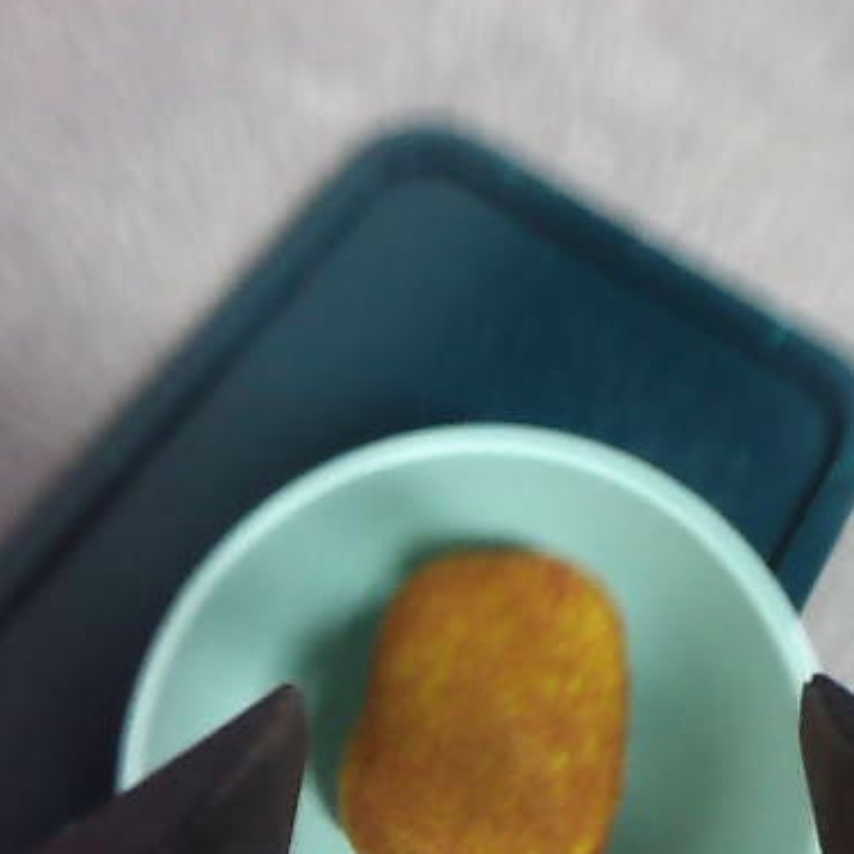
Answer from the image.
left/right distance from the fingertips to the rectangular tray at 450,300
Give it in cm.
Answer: That's 3.0 cm to the left.
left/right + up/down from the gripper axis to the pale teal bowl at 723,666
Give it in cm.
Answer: The gripper should go 3.3 cm to the right and 4.2 cm down.
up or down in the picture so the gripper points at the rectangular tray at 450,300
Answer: In the picture, up.
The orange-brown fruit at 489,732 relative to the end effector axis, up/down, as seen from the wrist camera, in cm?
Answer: The orange-brown fruit at 489,732 is 4.2 cm down.
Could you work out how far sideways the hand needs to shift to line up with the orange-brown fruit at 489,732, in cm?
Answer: Close to 1.4 cm to the left.
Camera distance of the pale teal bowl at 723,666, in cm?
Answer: Roughly 21.1 cm from the viewpoint.
